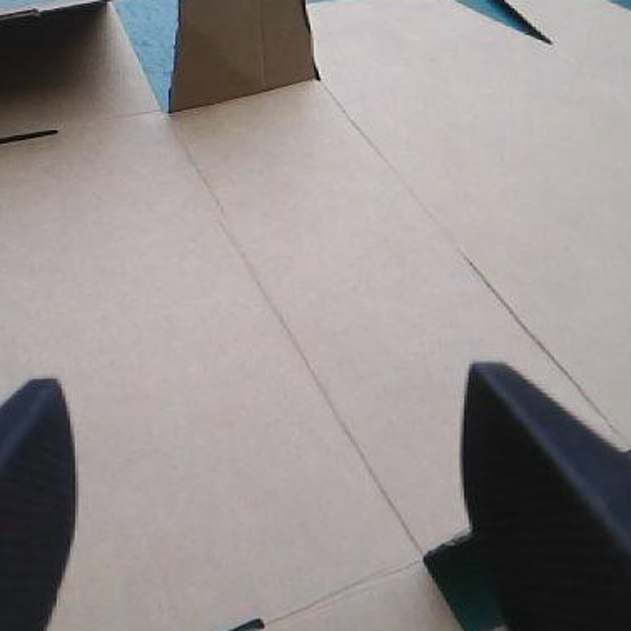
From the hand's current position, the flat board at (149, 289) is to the left.
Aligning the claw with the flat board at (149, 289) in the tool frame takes 49 mm left and 92 mm down.
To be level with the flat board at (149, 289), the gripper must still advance 236 mm.
